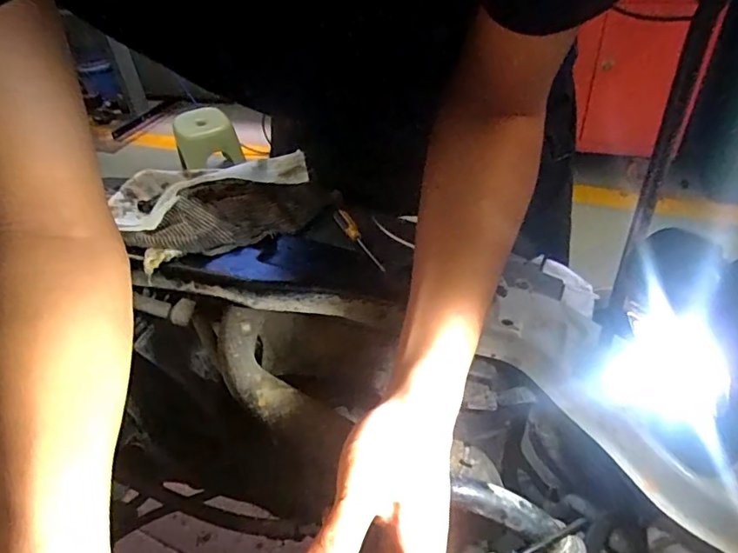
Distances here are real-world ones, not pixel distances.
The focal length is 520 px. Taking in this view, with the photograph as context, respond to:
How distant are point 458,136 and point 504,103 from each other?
4.1cm

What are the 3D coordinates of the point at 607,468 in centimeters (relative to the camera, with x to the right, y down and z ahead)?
(18.8, 15.1, 40.7)

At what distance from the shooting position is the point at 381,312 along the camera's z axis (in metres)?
0.45

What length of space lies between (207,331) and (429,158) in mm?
288

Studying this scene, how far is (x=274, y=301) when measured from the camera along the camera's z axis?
45.9 cm

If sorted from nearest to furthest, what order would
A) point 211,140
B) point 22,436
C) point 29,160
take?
point 22,436 → point 29,160 → point 211,140

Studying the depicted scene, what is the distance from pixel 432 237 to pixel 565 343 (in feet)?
0.45

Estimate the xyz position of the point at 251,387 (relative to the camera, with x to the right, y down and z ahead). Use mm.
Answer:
(-103, 97, 451)

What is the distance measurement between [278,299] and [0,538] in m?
0.26

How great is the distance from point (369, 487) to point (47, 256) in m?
0.24

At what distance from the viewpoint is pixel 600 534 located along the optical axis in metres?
0.44

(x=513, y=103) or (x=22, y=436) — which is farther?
(x=513, y=103)

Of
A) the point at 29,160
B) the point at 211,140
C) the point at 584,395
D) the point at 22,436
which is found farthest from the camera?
the point at 211,140

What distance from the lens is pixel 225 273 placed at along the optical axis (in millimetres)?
471

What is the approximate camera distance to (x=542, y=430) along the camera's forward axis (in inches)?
17.87

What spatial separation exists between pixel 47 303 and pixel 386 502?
0.746ft

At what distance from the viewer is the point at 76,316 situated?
31.0 centimetres

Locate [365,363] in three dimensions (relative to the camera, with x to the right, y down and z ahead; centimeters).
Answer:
(-0.3, 8.8, 51.9)

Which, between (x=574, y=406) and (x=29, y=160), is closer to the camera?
(x=29, y=160)

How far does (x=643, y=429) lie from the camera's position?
12.67 inches

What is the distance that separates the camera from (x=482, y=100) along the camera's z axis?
395 millimetres

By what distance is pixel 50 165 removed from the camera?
318mm

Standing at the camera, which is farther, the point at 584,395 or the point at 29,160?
the point at 584,395
